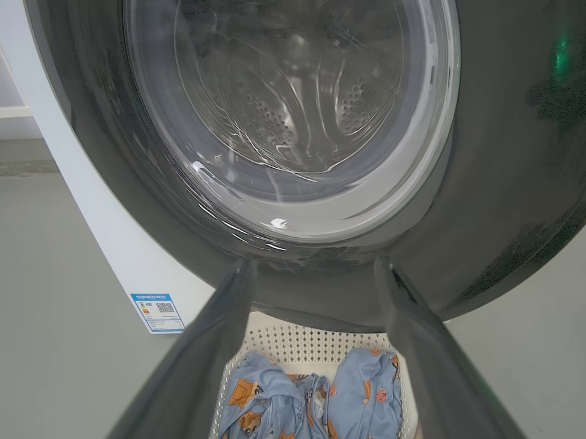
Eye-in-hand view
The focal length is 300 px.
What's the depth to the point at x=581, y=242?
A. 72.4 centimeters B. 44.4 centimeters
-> A
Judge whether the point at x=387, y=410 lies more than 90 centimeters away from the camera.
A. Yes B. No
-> B
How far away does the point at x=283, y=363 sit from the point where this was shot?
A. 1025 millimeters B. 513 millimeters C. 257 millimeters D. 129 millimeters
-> B
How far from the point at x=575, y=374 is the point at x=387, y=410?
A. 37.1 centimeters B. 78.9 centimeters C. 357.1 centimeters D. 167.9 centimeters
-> A
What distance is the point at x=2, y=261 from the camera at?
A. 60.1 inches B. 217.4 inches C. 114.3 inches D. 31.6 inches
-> D
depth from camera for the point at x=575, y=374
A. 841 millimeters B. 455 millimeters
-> B
